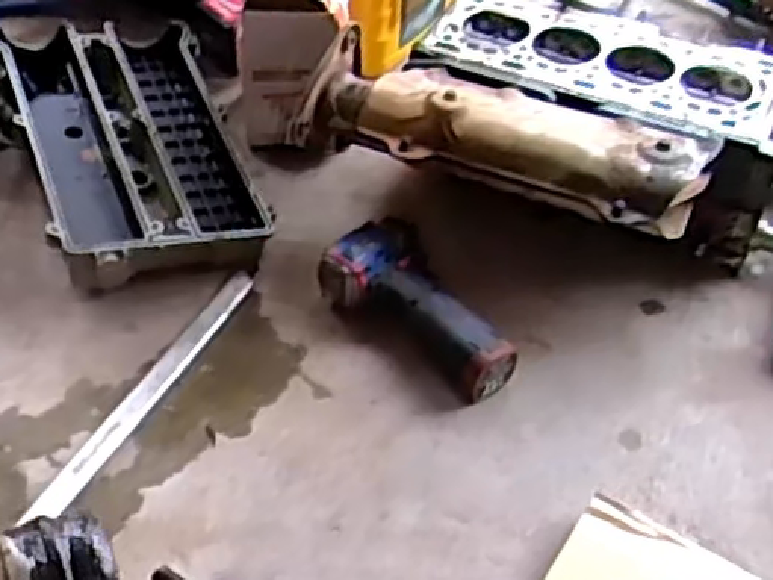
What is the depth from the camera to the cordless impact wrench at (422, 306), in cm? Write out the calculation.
Edge pixels: (345, 233), (486, 398)
Physical span across the view ≈ 20.0 cm
Span in pixels = sqrt((486 - 345)^2 + (398 - 233)^2) = 217 px
Focal length ≈ 1010 px
Depth = focal length * physical span / span in pixels = 1010 * 20.0 / 217 = 93.1 cm
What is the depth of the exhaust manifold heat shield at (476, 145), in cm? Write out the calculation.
Edge pixels: (312, 76), (696, 202)
Physical span across the view ≈ 37.3 cm
Span in pixels = sqrt((696 - 312)^2 + (202 - 76)^2) = 404 px
Depth = focal length * physical span / span in pixels = 1010 * 37.3 / 404 = 93.2 cm
